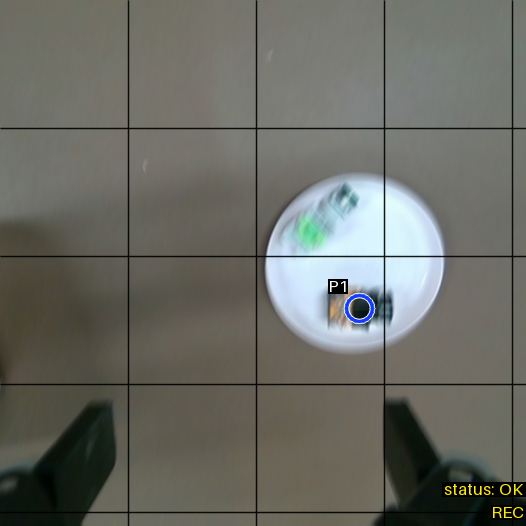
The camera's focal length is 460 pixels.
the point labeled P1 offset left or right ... 97 mm to the right
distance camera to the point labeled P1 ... 472 mm
